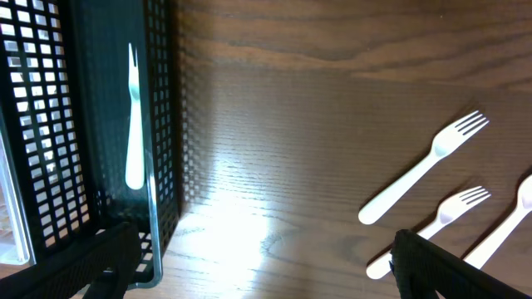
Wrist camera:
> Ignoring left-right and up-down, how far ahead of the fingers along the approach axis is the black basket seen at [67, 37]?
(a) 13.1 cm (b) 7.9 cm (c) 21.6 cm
c
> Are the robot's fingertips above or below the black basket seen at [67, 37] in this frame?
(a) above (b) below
b
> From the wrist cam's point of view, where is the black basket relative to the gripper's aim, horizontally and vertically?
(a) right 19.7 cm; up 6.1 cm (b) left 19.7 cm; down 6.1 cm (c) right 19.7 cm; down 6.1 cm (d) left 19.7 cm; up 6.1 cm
d
